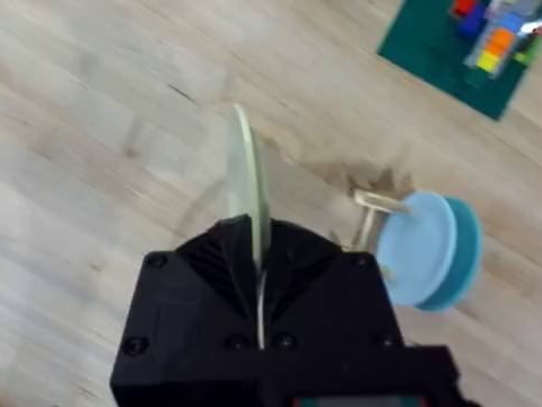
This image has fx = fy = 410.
Q1. What's the length of the vector from the small wooden peg rack @ (x=376, y=206) to the surface at (x=531, y=159)?
1) 0.19 meters
2) 0.05 meters
3) 0.39 meters
4) 0.10 meters
A1. 1

Q2. distance from camera to the small wooden peg rack @ (x=376, y=206)?
1) 0.23 meters
2) 0.87 meters
3) 0.45 meters
A2. 3

Q3. Please estimate how far the surface at (x=398, y=146) lies from the surface at (x=308, y=16).
1) 0.09 meters
2) 0.17 meters
A3. 2

Q4. Give me the range from the camera to the surface at (x=308, y=16).
1) 0.75 meters
2) 0.16 meters
3) 0.45 meters
4) 0.27 meters
A4. 3

Q5. What's the range from the camera to the surface at (x=331, y=18)?
1) 0.66 meters
2) 0.45 meters
A5. 2

